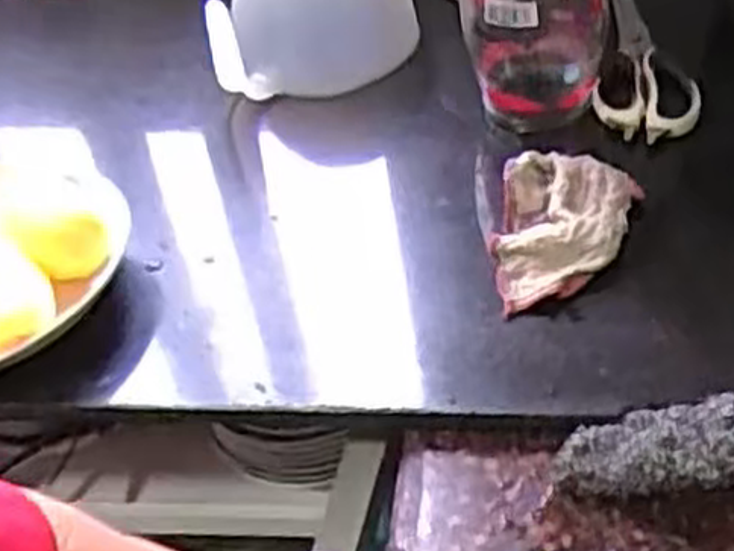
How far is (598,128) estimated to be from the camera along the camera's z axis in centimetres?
78.2

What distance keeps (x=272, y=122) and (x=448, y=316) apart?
0.283 m

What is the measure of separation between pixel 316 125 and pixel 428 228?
18.1 cm

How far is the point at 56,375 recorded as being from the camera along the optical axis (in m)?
0.666

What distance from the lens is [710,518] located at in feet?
1.836

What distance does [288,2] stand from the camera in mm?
944

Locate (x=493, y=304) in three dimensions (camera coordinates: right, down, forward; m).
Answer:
(0.075, 0.017, 0.664)

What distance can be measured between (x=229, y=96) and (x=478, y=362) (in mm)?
336

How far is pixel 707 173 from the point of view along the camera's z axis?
0.780 meters

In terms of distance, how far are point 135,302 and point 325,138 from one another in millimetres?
225

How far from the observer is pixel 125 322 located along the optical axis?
0.706 meters

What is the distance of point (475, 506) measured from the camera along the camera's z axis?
1.941 ft

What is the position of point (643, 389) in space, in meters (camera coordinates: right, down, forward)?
(0.147, 0.061, 0.591)

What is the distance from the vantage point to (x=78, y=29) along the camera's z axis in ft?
3.259

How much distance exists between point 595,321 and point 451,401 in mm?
94

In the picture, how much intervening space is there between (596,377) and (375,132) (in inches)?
12.35

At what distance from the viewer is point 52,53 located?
3.174 feet

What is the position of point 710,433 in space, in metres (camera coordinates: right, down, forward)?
(0.172, 0.079, 0.555)
